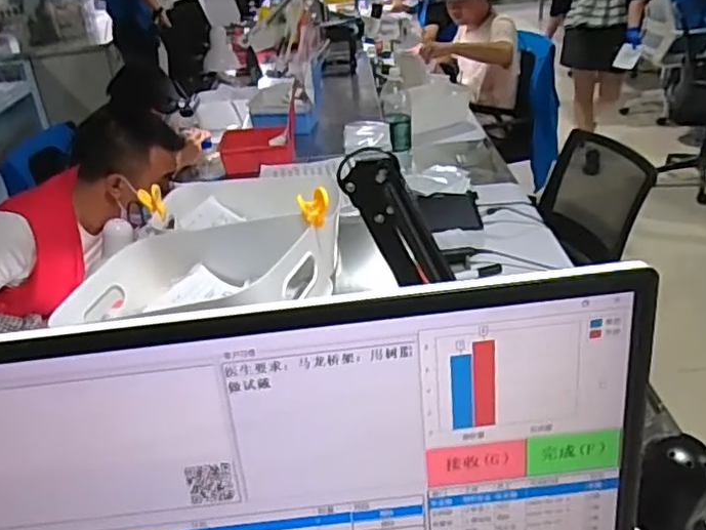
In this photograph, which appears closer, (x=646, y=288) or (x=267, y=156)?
(x=646, y=288)

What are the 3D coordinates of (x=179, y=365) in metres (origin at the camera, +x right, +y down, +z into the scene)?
(-0.071, 0.041, 0.258)

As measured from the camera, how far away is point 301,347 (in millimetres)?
260

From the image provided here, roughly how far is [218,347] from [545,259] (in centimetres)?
142.0

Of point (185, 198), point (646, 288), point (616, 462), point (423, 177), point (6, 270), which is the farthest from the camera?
point (423, 177)

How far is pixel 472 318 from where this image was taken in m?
0.263

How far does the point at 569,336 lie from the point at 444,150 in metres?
2.121

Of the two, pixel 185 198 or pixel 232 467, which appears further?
pixel 185 198

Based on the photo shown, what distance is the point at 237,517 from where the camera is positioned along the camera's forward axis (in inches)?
11.34

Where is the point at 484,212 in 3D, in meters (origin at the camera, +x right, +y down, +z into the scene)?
(0.332, -0.133, 1.640)

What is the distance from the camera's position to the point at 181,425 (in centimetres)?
27.0

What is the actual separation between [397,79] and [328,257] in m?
0.999

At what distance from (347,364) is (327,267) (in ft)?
2.587

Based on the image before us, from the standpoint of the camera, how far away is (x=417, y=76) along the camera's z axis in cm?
261.9

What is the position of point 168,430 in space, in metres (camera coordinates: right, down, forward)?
(-0.079, 0.071, 0.271)

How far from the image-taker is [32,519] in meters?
0.281

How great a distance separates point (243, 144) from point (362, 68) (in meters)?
0.896

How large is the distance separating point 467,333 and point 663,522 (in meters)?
0.423

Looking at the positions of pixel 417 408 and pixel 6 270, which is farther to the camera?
pixel 6 270

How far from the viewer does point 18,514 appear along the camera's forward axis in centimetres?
27.8

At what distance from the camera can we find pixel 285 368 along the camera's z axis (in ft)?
0.858

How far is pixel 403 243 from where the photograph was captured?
0.542 m

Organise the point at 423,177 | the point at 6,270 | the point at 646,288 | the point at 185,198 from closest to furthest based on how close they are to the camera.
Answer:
the point at 646,288
the point at 185,198
the point at 6,270
the point at 423,177
